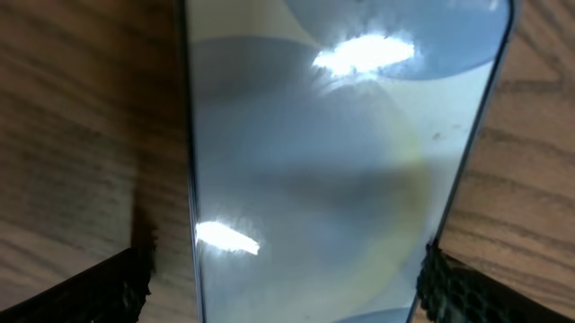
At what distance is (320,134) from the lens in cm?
8.5

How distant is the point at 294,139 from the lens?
85mm

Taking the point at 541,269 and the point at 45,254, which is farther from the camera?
the point at 541,269

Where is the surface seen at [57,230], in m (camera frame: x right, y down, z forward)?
(-0.073, 0.022, 0.091)

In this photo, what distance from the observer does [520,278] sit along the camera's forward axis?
0.380 ft

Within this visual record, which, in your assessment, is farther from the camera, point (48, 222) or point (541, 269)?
point (541, 269)

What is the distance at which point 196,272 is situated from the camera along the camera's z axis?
0.333ft

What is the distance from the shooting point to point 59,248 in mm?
94

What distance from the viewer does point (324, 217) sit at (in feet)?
0.314

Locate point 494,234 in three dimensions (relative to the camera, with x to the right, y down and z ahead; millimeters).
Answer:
(76, 27, 106)

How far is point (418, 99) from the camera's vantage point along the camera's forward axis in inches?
3.26

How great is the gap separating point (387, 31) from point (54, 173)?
0.101 meters

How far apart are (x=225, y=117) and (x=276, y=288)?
0.065 meters

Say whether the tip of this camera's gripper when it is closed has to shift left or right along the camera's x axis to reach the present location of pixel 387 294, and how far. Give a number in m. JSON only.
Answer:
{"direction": "right", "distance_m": 0.039}

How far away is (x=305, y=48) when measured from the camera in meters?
0.075

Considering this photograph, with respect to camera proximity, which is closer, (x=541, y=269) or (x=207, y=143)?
(x=207, y=143)

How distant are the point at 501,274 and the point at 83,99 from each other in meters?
0.156

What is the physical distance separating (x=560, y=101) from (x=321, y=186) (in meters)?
0.077

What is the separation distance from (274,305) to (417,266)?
0.055 metres

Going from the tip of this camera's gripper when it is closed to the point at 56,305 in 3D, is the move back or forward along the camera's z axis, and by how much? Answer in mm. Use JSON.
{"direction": "back", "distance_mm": 35}

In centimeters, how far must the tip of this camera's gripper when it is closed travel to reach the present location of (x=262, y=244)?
1.0

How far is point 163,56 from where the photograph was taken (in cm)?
7.4

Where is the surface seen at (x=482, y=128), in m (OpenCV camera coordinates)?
(0.060, -0.010, 0.089)

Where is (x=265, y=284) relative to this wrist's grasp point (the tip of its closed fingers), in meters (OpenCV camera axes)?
(-0.007, 0.011, 0.010)

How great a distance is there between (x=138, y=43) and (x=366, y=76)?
59 millimetres
